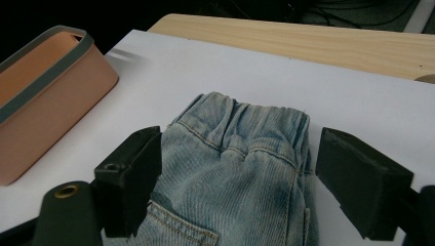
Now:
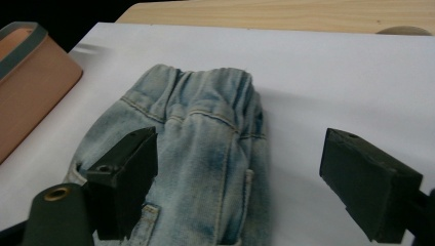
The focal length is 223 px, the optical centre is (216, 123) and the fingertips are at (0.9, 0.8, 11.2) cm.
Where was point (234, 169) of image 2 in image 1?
[295, 207]
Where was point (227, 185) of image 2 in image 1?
[290, 222]
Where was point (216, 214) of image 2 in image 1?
out of view
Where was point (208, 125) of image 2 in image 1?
[275, 165]
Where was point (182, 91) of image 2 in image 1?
[239, 122]
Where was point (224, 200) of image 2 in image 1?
[288, 237]
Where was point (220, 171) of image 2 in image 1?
[284, 209]
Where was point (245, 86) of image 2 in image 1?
[304, 127]
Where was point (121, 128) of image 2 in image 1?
[178, 150]
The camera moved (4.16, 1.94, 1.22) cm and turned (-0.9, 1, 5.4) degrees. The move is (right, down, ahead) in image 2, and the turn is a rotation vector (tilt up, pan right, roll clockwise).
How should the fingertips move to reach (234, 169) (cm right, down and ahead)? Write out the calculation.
In image 1: (295, 207)
Lens distortion: small
Without the rotation = (295, 207) rotated by (0.9, -1, -5.4) degrees = (298, 195)
Shift in x = 298 − 234 = 64 px
Pixels from centre = 298 − 216 = 82 px
Depth = (focal length × move right − pixels from centre × move ahead) / shift = (223 × 4.16 − 82 × 1.22) / 64 = (927.68 − 100.04) / 64 = 827.64 / 64 = 12.9 cm
Right of the camera = (x − centre x) × depth / focal length = (234 − 216) × 12.9 / 223 = 1.0 cm
Down from the camera = (y − centre y) × depth / focal length = (169 − 123) × 12.9 / 223 = 2.7 cm
From the fingertips = (right, down, depth) − fingertips = (1.0, 2.7, 12.9) − (0.9, 0.8, 11.2) = (0.1, 1.9, 1.7) cm
Between the fingers? no
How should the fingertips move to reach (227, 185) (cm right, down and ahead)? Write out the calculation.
In image 1: (290, 222)
Lens distortion: small
Without the rotation = (290, 222) rotated by (0.9, -1, -5.4) degrees = (294, 210)
Shift in x = 294 − 227 = 67 px
Pixels from centre = 294 − 216 = 78 px
Depth = (focal length × move right − pixels from centre × move ahead) / shift = (223 × 4.16 − 78 × 1.22) / 67 = (927.68 − 95.16) / 67 = 832.52 / 67 = 12.4 cm
Right of the camera = (x − centre x) × depth / focal length = (227 − 216) × 12.4 / 223 = 0.6 cm
Down from the camera = (y − centre y) × depth / focal length = (185 − 123) × 12.4 / 223 = 3.4 cm
From the fingertips = (right, down, depth) − fingertips = (0.6, 3.4, 12.4) − (0.9, 0.8, 11.2) = (-0.3, 2.6, 1.2) cm
Between the fingers? no
